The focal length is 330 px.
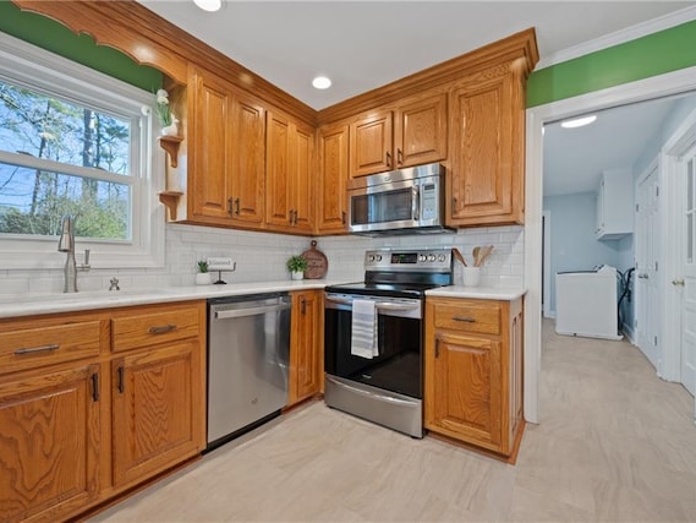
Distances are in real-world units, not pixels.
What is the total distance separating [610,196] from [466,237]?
149 inches

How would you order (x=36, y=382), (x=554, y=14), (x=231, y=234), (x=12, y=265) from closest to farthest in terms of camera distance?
(x=36, y=382)
(x=12, y=265)
(x=554, y=14)
(x=231, y=234)

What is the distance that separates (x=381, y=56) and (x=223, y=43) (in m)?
1.03

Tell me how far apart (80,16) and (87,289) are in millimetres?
1408

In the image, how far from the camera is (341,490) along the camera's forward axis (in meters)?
1.62

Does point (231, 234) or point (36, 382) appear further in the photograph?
point (231, 234)

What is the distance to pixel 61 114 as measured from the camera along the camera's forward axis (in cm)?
185

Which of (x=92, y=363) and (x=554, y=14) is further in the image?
(x=554, y=14)

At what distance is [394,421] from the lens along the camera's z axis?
7.20 feet

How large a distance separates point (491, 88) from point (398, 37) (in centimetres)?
69

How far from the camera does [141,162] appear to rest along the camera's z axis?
2.18 meters

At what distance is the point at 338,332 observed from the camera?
2.47 metres

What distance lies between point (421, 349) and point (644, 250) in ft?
12.8

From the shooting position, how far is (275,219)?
267 cm

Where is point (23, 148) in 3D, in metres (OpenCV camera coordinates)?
(-1.72, -0.60, 1.69)

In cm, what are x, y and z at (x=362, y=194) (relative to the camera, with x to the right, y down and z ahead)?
(11, -54, 268)

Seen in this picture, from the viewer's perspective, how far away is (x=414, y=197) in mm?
2394

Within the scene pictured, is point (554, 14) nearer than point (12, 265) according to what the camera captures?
No

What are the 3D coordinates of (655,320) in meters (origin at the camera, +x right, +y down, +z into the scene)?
(3.19, 0.61, 3.62)

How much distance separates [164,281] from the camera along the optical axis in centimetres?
224

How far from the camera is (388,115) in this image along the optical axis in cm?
265

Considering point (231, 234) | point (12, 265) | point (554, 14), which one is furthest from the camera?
point (231, 234)

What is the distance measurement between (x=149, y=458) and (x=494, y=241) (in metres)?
2.51
